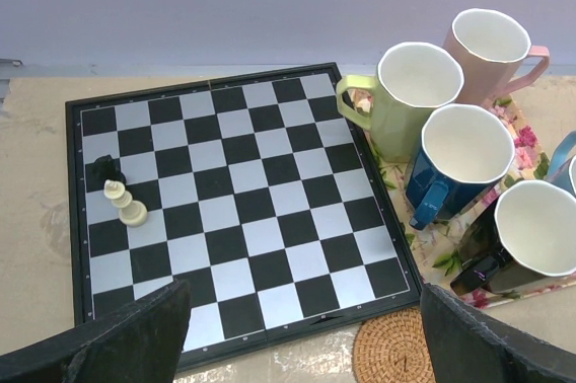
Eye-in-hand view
If this image were displayed mirrored, would the part of the floral tray at (x=432, y=244) show up on the left or right half?
Answer: Left
Would a leftward sideways sweep of the gripper, in the camera's view, be the direction that could clip the dark blue cup at (x=465, y=147)?
Answer: No
